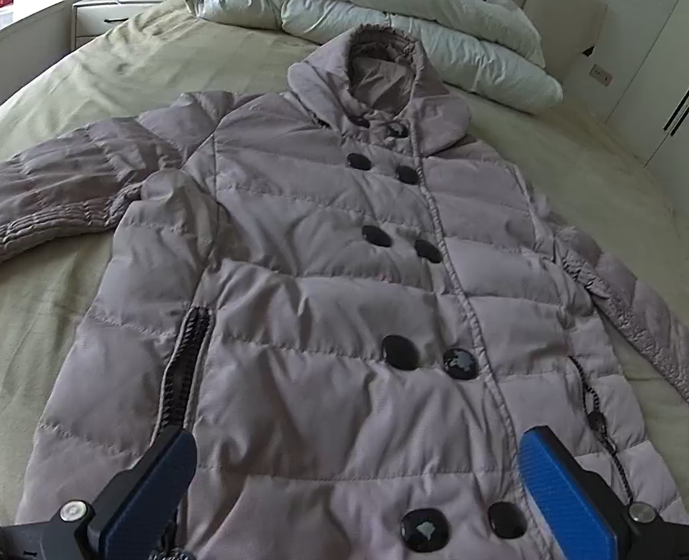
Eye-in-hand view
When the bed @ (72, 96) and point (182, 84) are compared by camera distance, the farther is point (182, 84).
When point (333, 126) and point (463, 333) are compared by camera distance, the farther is point (333, 126).
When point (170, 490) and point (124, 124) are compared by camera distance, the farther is point (124, 124).
